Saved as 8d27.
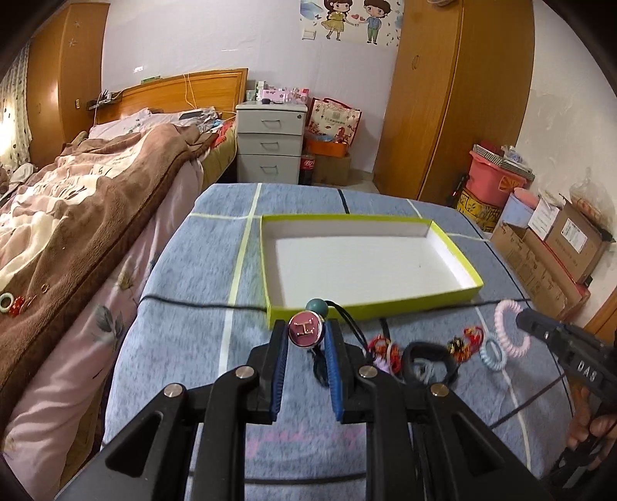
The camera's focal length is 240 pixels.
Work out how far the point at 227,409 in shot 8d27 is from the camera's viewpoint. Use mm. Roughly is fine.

It's 55 millimeters away.

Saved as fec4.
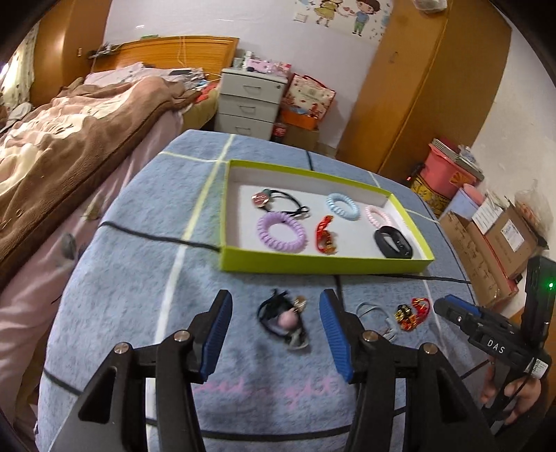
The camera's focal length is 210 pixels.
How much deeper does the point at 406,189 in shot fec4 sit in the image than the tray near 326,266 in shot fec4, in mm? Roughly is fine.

Approximately 260 millimeters.

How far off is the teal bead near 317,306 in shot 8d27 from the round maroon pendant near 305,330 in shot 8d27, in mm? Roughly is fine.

Just about 17 millimeters.

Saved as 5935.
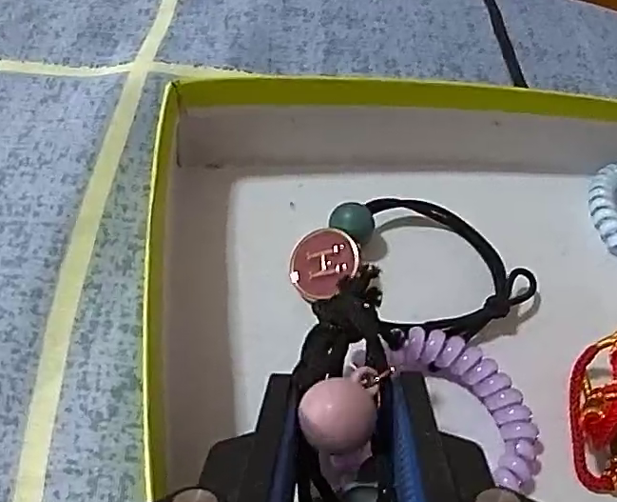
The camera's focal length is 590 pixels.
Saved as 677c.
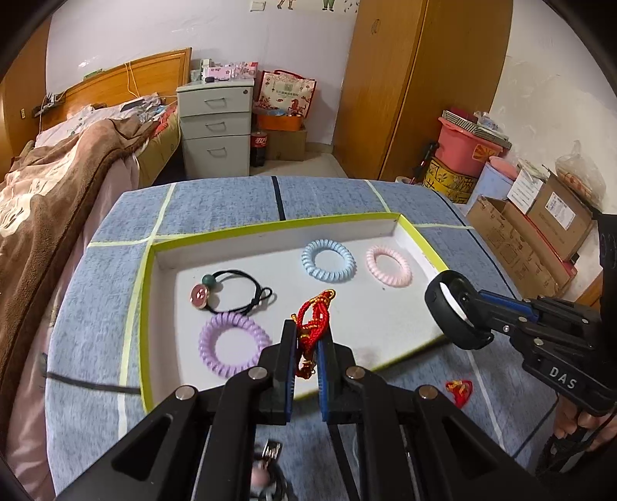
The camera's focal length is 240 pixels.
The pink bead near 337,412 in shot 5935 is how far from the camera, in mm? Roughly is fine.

105 millimeters or so.

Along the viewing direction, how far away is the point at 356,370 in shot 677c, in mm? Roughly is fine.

The camera is 78 millimeters from the point at 356,370 in shot 677c.

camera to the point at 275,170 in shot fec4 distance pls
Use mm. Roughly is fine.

That's 282 millimeters.

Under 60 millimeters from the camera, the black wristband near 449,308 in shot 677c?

nope

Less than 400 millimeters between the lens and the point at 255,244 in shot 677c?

yep

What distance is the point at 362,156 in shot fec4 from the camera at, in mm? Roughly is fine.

Maybe 1254 millimeters.

